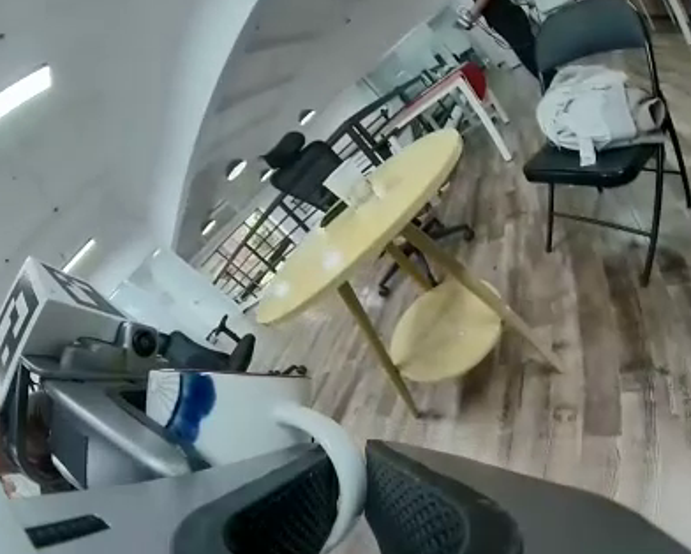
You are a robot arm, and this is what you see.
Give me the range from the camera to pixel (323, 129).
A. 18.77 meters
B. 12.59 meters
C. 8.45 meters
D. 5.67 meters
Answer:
D
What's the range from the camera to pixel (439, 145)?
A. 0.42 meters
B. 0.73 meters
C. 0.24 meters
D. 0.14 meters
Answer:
A
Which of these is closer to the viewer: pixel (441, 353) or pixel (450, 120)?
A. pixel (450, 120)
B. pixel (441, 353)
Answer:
B
